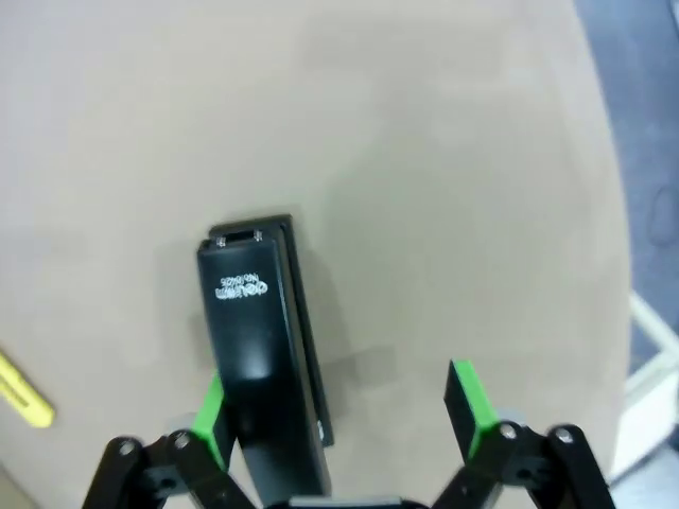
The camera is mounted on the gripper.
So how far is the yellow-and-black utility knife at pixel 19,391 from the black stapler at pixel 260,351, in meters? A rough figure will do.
0.17

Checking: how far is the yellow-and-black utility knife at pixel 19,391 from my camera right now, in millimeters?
158

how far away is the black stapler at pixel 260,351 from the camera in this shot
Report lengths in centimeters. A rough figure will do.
12

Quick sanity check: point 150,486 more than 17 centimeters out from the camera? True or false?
False.

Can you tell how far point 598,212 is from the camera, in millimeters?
156

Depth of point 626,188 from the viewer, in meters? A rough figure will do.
1.04

